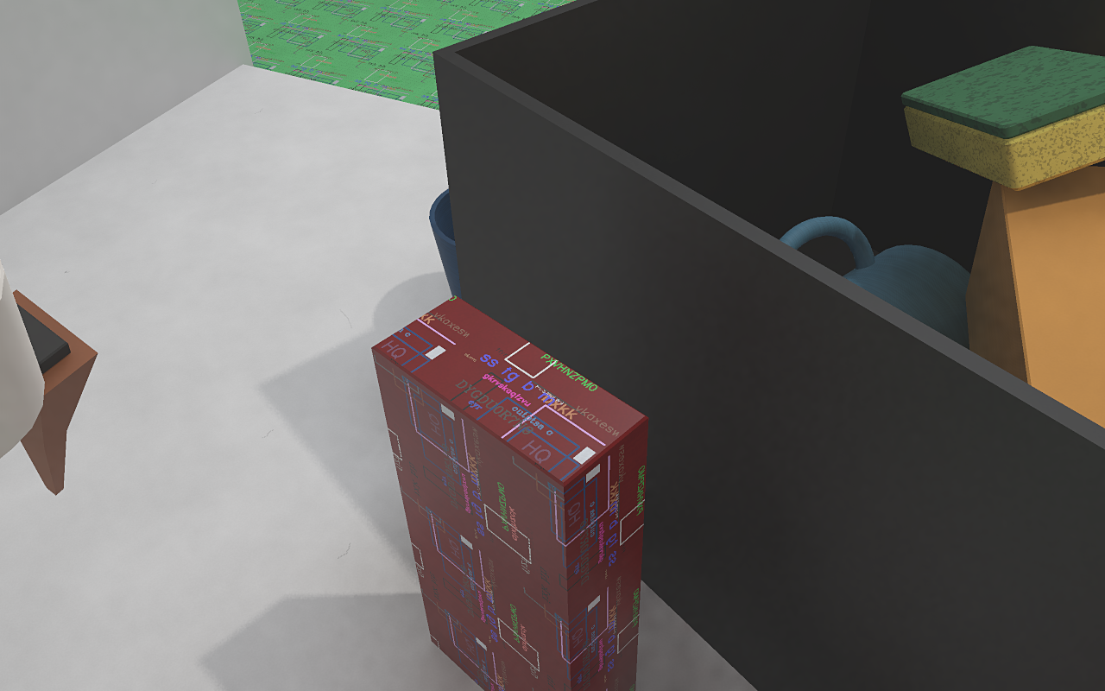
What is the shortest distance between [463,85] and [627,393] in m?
0.141

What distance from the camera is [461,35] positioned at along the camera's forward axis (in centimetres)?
241.0

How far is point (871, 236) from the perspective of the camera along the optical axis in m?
0.653

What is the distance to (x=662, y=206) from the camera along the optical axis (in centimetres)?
32.9

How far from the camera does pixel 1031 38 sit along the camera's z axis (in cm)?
50.9

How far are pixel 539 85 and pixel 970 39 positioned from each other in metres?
0.255

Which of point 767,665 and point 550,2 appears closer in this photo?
point 767,665

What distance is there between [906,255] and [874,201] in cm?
13.6

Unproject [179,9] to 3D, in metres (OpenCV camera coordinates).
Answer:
(-0.310, -0.279, 0.819)

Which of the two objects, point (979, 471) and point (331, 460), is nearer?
point (979, 471)

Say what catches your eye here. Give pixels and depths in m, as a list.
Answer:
- box (517, 503): 0.310 m

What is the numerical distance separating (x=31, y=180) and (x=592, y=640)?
0.608 metres

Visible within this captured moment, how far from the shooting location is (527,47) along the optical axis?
0.429 m

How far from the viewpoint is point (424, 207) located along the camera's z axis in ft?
2.351

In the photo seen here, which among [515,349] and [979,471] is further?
[515,349]

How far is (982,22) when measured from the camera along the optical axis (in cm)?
52.6

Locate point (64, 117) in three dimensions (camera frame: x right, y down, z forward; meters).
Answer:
(-0.372, -0.174, 0.751)

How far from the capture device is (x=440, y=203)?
1.843 ft
